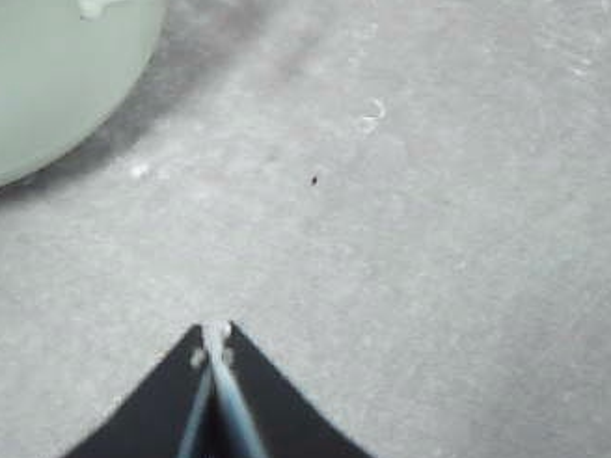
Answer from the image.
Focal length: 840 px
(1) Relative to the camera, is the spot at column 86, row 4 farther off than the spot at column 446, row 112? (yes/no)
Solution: no
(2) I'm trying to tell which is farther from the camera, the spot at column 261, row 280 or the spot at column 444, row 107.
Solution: the spot at column 444, row 107
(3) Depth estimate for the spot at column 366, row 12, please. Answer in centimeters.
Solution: 47.4 cm
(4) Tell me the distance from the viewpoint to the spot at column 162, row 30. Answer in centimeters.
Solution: 45.1 cm
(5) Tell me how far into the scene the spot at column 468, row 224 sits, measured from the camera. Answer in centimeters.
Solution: 41.3 cm
